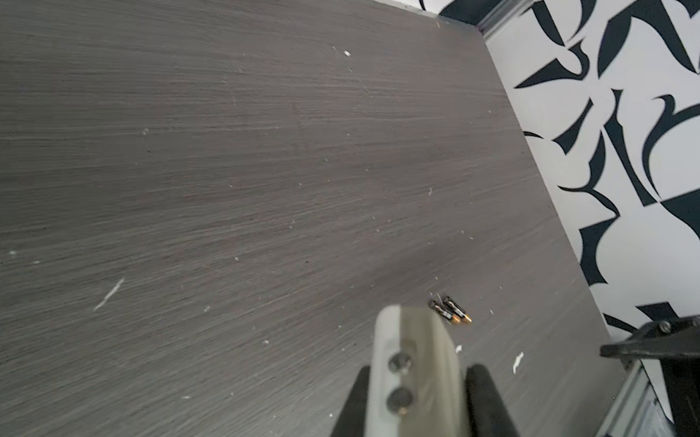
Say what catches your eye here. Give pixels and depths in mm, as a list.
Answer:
- batteries (451, 311): 431 mm

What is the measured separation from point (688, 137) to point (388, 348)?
0.712m

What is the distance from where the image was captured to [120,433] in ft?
0.900

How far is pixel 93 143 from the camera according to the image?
1.031 feet

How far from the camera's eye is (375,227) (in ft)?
1.376

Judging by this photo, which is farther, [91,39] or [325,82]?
[325,82]

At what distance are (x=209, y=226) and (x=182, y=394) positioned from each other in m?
0.119

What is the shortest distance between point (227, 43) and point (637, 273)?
76.0 cm

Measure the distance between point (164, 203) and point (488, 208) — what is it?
0.427 m

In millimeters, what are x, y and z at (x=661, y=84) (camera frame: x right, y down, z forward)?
(539, -215, 506)

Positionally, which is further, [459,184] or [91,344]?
[459,184]

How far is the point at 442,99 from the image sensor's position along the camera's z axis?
564 millimetres

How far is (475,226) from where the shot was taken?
0.507 m

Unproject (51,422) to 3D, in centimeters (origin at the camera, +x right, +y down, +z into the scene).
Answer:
(-17.1, 11.1, 26.3)

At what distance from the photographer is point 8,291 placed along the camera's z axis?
0.887 ft

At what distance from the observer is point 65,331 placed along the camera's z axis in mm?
276

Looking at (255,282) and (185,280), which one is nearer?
(185,280)

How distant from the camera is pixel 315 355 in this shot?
1.130 ft
